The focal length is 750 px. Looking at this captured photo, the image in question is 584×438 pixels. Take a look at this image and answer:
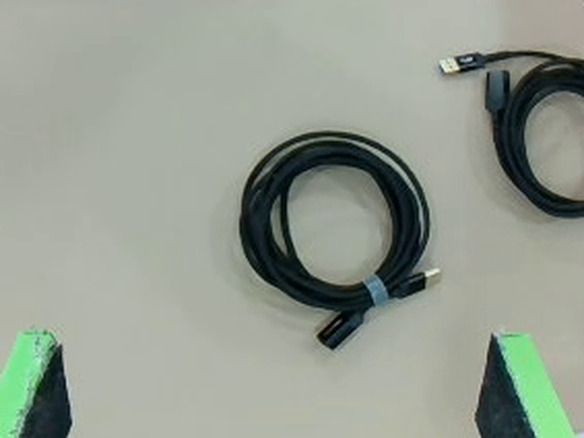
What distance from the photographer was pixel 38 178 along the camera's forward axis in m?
0.508

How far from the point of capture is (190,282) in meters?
0.504

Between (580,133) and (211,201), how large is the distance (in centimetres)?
29.2

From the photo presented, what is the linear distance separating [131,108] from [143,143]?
0.093 feet

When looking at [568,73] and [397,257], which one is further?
[568,73]

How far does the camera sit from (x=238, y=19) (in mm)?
547

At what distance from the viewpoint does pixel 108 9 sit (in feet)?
1.768

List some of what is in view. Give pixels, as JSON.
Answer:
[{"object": "cables", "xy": [263, 226]}]

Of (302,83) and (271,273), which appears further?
(302,83)

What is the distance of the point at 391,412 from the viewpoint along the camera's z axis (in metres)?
0.499

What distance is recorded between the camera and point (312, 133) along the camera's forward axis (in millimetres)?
519

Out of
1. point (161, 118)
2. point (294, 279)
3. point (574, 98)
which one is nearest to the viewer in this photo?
point (294, 279)

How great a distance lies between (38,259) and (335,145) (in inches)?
8.74

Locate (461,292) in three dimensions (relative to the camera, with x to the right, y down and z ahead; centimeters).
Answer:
(12.0, 5.3, 52.0)

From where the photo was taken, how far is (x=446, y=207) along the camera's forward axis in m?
0.532

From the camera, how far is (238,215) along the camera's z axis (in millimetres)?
517

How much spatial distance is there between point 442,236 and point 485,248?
1.34 inches

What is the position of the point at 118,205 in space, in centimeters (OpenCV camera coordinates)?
(-12.1, -0.9, 51.0)
